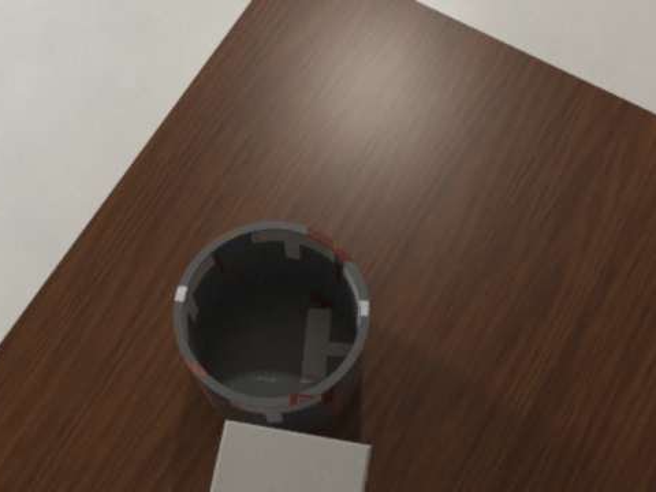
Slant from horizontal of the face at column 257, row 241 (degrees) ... 88
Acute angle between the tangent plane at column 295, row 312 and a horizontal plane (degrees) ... 0
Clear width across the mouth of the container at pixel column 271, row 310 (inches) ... 2
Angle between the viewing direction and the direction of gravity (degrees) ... 23
